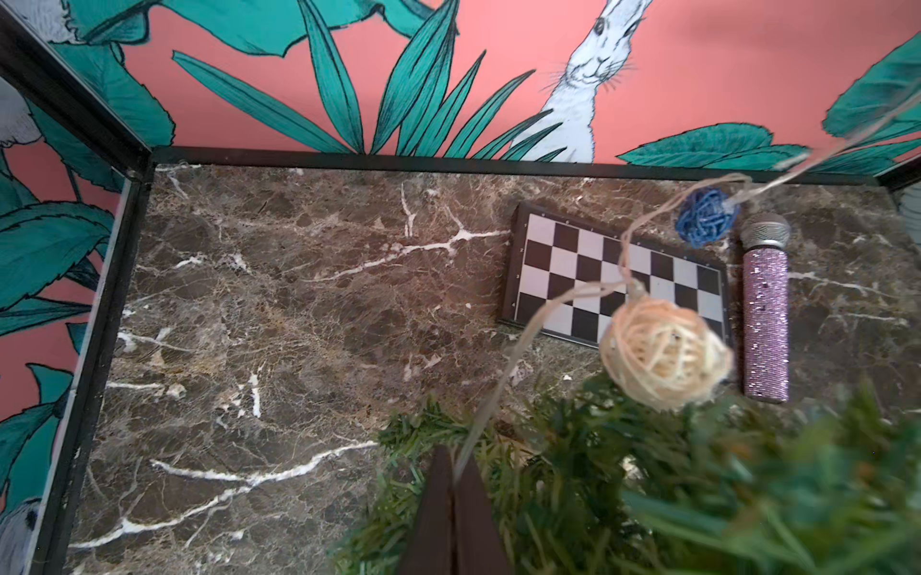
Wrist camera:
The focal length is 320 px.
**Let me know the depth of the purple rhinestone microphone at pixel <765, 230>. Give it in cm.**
42.9 centimeters

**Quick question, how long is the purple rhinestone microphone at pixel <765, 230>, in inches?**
9.1 inches

